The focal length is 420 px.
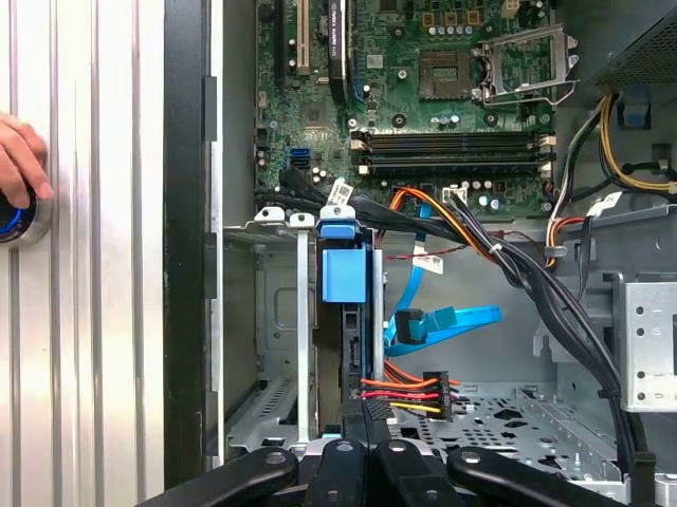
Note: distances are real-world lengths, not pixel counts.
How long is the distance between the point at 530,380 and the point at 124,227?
0.38 metres

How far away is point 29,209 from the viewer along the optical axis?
362 millimetres

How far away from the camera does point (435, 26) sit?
0.35 m

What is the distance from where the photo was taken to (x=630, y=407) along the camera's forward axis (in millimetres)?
194

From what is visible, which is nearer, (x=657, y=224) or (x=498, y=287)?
(x=657, y=224)

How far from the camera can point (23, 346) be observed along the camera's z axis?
1.259ft

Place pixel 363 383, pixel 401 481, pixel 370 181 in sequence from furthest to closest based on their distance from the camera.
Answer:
pixel 370 181, pixel 363 383, pixel 401 481

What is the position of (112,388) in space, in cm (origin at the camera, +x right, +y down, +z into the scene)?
(-20.3, 11.8, 37.8)

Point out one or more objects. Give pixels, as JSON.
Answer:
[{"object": "blue data cable", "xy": [444, 322]}]

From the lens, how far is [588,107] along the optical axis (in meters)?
0.34

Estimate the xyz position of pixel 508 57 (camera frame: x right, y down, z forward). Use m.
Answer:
(0.141, -0.164, 0.339)

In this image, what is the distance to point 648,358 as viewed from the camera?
19.4 cm

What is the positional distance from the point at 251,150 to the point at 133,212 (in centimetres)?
12.9

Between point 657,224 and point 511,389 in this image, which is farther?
point 511,389

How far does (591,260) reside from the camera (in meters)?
0.28

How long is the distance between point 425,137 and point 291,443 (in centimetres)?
24.9

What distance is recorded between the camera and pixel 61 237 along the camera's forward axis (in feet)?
1.26

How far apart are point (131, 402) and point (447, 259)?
12.22 inches
